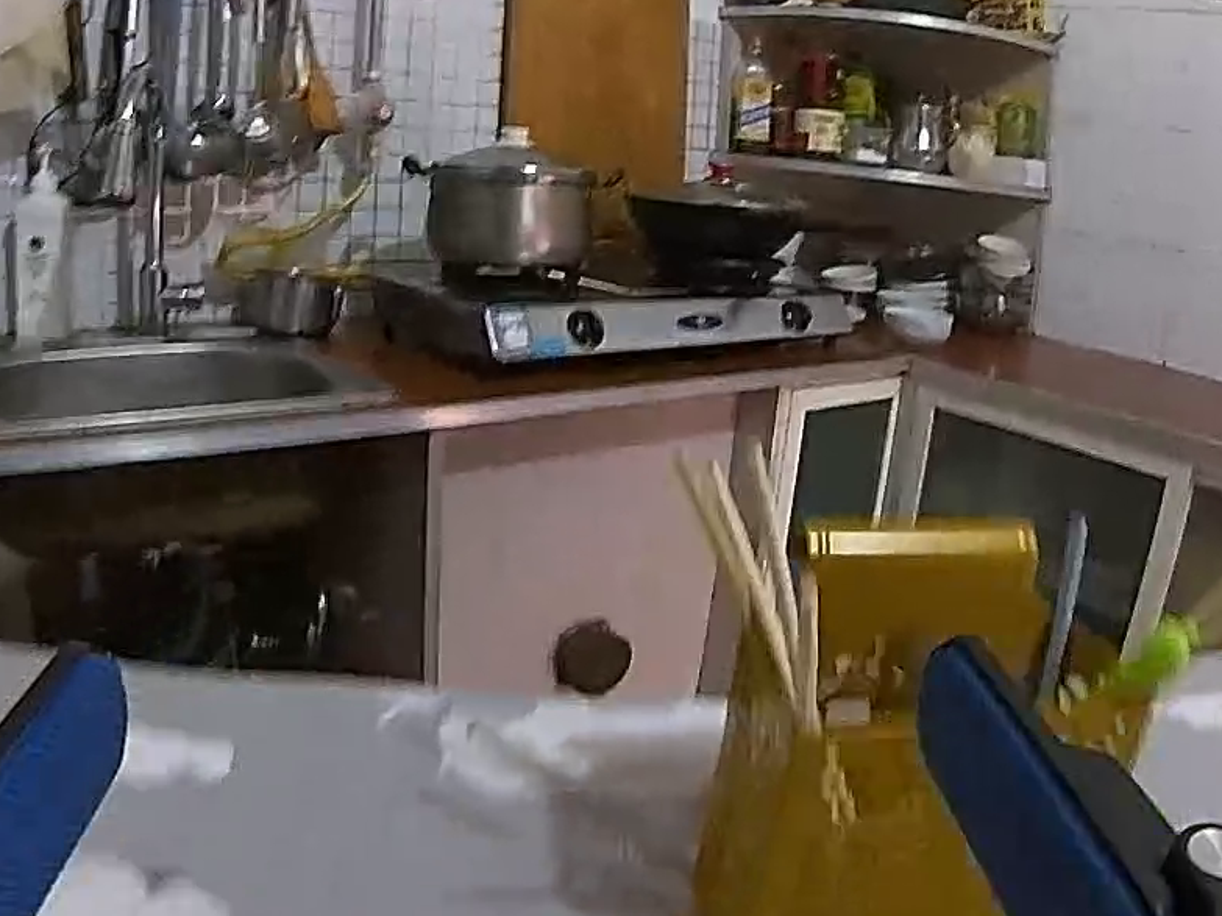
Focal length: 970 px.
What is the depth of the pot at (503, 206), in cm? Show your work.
Real size ≈ 23.1 cm
Opposite edges: (428, 195), (589, 201)
Size in pixels = √((589 − 428)² + (201 − 195)²) = 161 px
Depth = focal length × real size / size in pixels = 970 × 23.1 / 161 = 139.2 cm
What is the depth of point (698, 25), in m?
1.924
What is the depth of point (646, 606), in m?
1.459
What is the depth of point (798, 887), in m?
0.295
